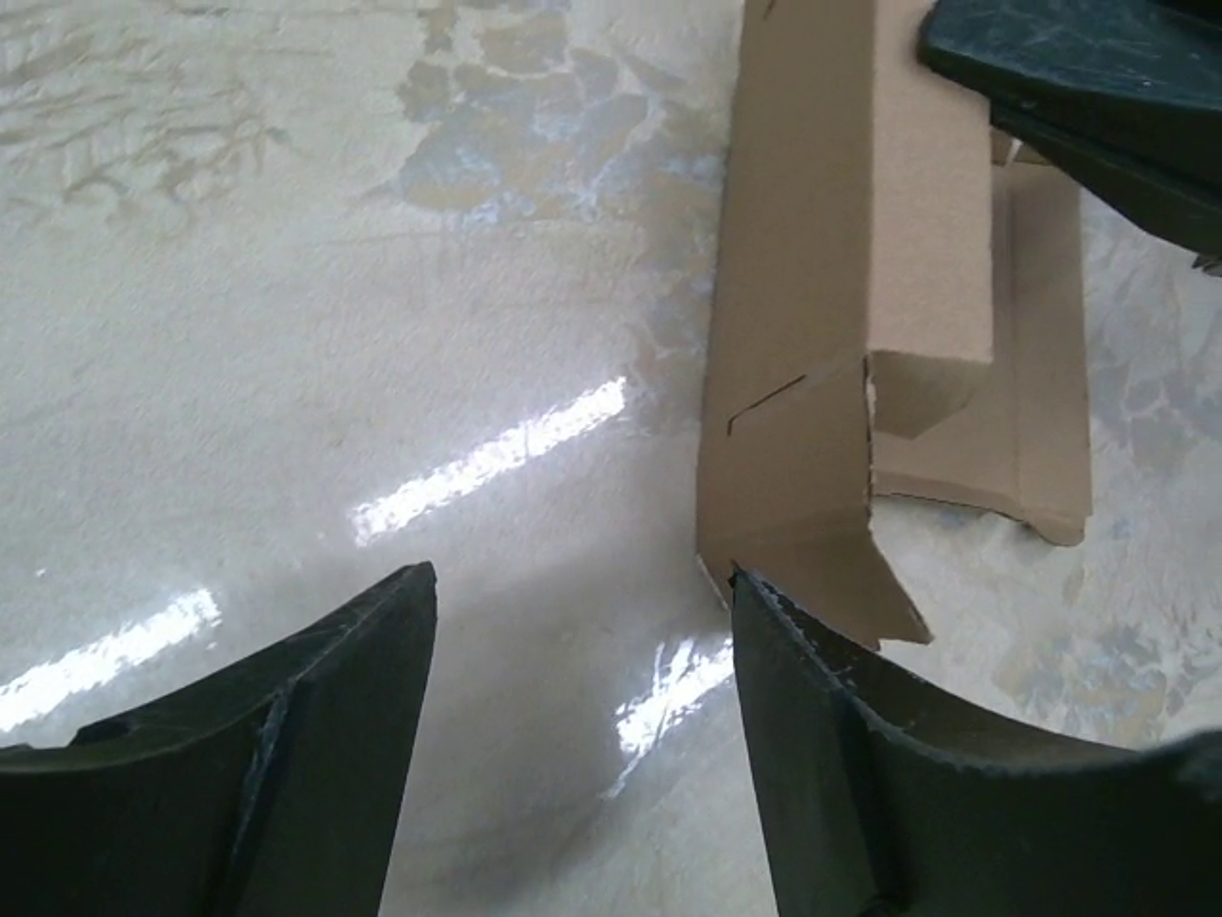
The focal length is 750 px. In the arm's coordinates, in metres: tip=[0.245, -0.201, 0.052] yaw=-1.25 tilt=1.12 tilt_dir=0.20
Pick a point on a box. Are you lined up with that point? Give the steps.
Box: at (898, 348)
Going straight down, the gripper lands at: (547, 604)
Gap right in the picture ≈ 0.046 m
Gap up in the picture ≈ 0.037 m
Picture right, in the arm's axes = (cos(yaw), sin(yaw)) = (cos(-1.25), sin(-1.25)) = (0.315, -0.949)
Picture up, in the arm's axes = (-sin(yaw), cos(yaw)) = (0.949, 0.315)
Move = gap right × picture right + gap up × picture up = 0.046 × (0.315, -0.949) + 0.037 × (0.949, 0.315) = (0.050, -0.032) m
Target = tip + move = (0.245, -0.201) + (0.050, -0.032) = (0.295, -0.233) m
Distance to move = √(0.050² + (-0.032)²) = 0.059 m
Lined up (within 0.02 m)? 0.059 ≥ 0.02, so no
